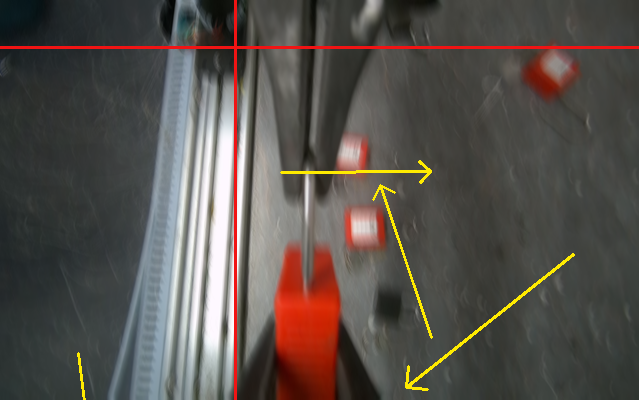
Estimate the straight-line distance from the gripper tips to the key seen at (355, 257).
194 mm

